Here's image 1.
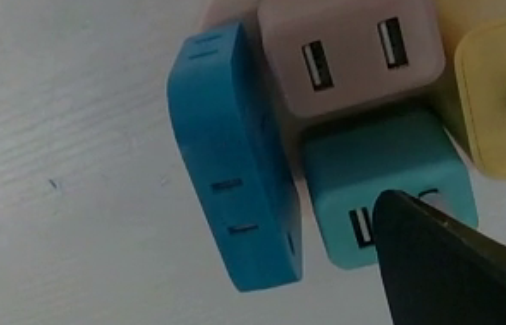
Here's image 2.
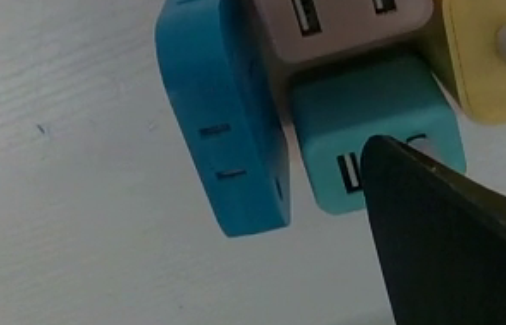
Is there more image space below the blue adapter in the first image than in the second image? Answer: No
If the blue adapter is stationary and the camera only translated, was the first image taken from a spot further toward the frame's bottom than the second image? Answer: No
